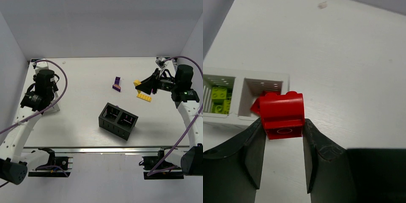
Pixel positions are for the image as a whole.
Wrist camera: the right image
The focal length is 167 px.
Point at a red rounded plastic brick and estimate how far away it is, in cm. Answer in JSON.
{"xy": [282, 111], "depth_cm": 12.3}
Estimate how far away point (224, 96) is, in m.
0.370
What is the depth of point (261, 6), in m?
0.511
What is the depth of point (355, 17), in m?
0.506
